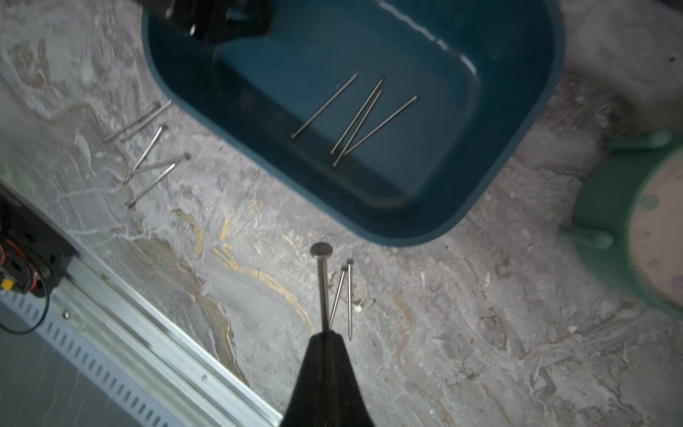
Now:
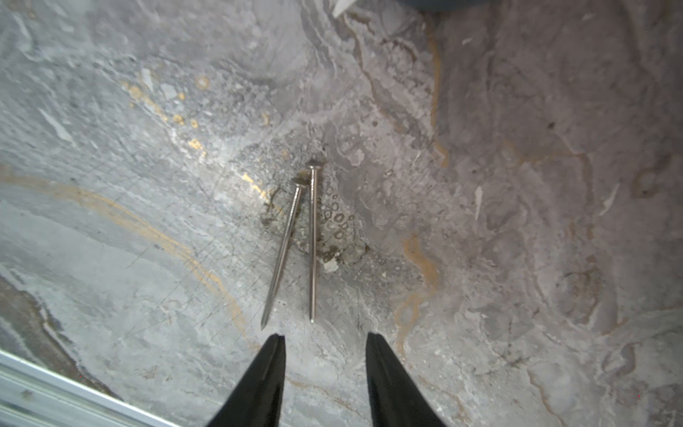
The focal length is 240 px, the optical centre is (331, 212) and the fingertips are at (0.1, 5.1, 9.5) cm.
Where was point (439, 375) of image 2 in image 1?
[425, 383]
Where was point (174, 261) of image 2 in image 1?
[289, 304]
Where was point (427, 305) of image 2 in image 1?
[409, 333]
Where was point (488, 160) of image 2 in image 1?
[423, 261]
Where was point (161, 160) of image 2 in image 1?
[291, 261]
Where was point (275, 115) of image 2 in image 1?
[334, 244]
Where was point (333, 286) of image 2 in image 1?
[359, 320]
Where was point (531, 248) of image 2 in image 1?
[456, 302]
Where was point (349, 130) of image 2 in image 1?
[362, 250]
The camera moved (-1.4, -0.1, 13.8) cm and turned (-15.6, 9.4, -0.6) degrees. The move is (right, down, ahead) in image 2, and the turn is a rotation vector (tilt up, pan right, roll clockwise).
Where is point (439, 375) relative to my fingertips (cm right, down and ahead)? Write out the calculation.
Match in image 1: (425, 383)
Lens distortion: small
Corrected for the turn = (425, 383) rotated by (15.6, -9.4, 0.6) degrees = (372, 294)
Parallax in y = 294 - 375 = -81 px
Pixels from centre = 294 - 212 = 82 px
Depth = (focal length * move down - pixels from centre * move ahead) / parallax = (240 * (-0.1) - 82 * 13.8) / (-81) = (-24 - 1131.6) / (-81) = -1155.6 / (-81) = 14.3 cm
Right of the camera: about 6.4 cm
Down from the camera: about 9.2 cm
From the fingertips = (right, down, depth) - fingertips = (6.4, 9.2, 14.3) - (0.1, 5.1, 9.5) = (6.3, 4.1, 4.8) cm
If I closed now, would that point be between the fingertips? no
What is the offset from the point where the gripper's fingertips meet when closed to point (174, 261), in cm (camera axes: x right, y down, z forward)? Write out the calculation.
Match in image 1: (289, 304)
Lens distortion: small
Corrected for the turn = (289, 304) rotated by (15.6, -9.4, 0.6) degrees = (250, 236)
Parallax in x = 250 - 174 = 76 px
Pixels from centre = 250 - 331 = -81 px
Depth = (focal length * move right - pixels from centre * move ahead) / parallax = (240 * (-1.4) - (-81) * 13.8) / 76 = (-336 - (-1117.8)) / 76 = 781.8 / 76 = 10.3 cm
Right of the camera = (x - centre x) * depth / focal length = (174 - 331) * 10.3 / 240 = -6.7 cm
Down from the camera = (y - centre y) * depth / focal length = (261 - 212) * 10.3 / 240 = 2.1 cm
From the fingertips = (right, down, depth) - fingertips = (-6.7, 2.1, 10.3) - (0.1, 5.1, 9.5) = (-6.8, -3.0, 0.8) cm
If I closed now, would that point be between the fingertips? no
